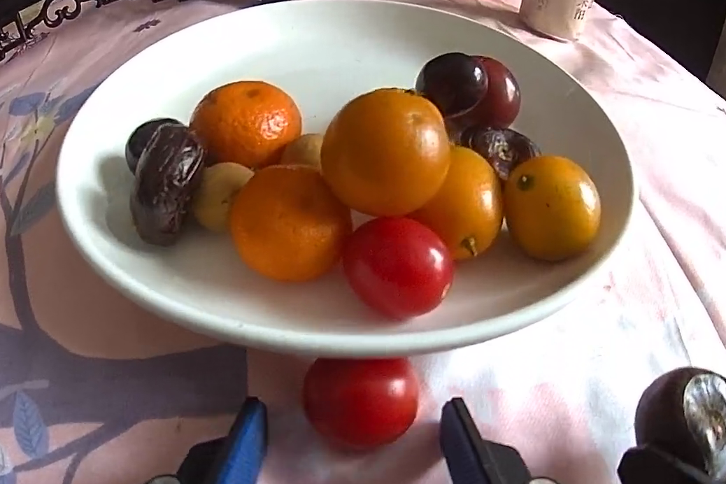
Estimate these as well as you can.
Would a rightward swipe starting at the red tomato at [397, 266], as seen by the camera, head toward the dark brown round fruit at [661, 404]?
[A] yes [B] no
A
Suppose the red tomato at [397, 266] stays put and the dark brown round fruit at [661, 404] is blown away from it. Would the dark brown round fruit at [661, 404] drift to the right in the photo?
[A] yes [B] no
A
